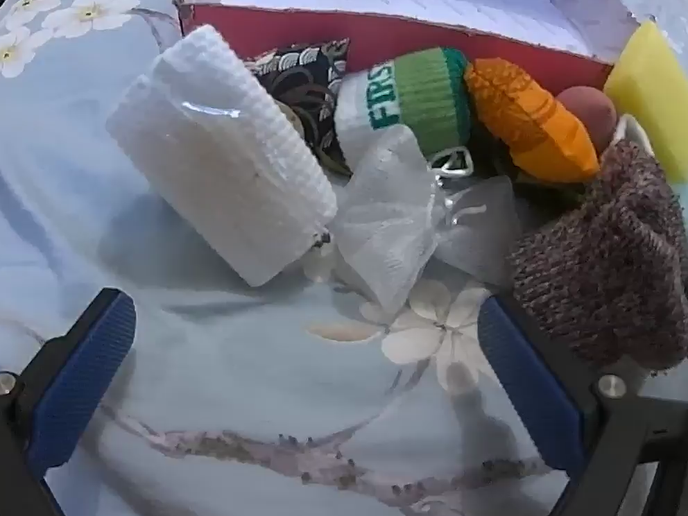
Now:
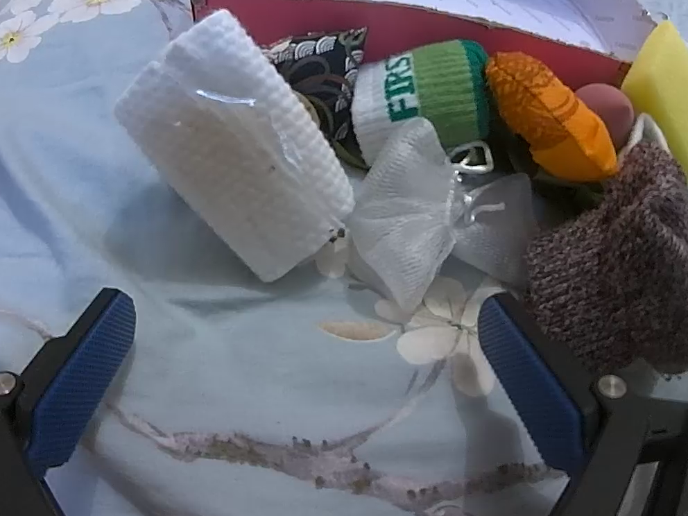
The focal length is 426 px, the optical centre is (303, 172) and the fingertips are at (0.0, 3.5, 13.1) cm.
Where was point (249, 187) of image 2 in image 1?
[236, 195]
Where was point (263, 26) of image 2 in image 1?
[247, 39]
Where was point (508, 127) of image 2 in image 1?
[489, 132]
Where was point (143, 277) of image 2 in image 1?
[137, 285]
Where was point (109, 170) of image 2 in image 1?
[102, 182]
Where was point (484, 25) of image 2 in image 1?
[464, 32]
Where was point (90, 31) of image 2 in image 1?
[83, 46]
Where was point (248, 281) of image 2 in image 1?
[237, 286]
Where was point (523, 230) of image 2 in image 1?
[506, 231]
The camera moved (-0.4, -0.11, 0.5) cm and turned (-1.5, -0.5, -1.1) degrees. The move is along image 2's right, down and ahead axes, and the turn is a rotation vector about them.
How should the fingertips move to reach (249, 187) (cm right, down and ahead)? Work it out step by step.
In image 1: (236, 195)
Lens distortion: too large to triangulate
Depth by eye ≈ 12.8 cm
Right of the camera = (x - centre x) × depth / focal length = (249 - 303) × 12.8 / 426 = -1.6 cm
Down from the camera = (y - centre y) × depth / focal length = (187 - 172) × 12.8 / 426 = 0.5 cm
Offset = (right, down, depth) - fingertips = (-1.6, 0.5, 12.8) - (0.0, 3.5, 13.1) = (-1.6, -3.0, -0.3) cm
Between the fingers? no
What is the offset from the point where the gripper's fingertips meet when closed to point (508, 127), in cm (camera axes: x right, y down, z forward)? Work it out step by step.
In image 1: (489, 132)
Lens distortion: too large to triangulate
Depth by eye ≈ 14.8 cm
Right of the camera ≈ 7.8 cm
Down from the camera ≈ -1.7 cm
Offset = (right, down, depth) - fingertips = (7.8, -1.7, 14.8) - (0.0, 3.5, 13.1) = (7.8, -5.2, 1.7) cm
Between the fingers? no
